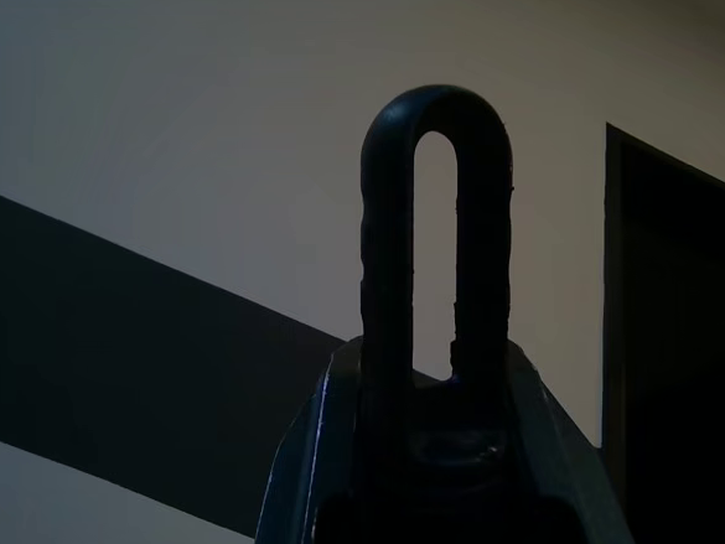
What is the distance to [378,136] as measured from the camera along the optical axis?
0.066 metres

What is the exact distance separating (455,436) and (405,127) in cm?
4.5

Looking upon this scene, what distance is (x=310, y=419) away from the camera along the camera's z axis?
0.073 metres

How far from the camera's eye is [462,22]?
0.796m

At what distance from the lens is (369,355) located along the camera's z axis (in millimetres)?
72

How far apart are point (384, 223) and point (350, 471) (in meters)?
0.033

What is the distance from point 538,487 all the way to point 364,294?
0.034 m

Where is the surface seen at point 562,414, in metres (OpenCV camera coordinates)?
(0.030, 0.021, 0.074)

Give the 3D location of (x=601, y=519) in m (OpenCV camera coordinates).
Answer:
(0.030, 0.031, 0.062)

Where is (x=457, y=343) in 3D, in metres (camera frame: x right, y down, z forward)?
(0.015, 0.011, 0.078)

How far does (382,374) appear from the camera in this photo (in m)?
0.072

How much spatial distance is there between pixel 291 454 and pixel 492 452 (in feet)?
0.093

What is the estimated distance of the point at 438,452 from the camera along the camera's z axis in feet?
0.235

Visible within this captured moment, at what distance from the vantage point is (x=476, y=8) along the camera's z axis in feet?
2.665

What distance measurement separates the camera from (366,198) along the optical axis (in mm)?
69

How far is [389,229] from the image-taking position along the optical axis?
67 mm
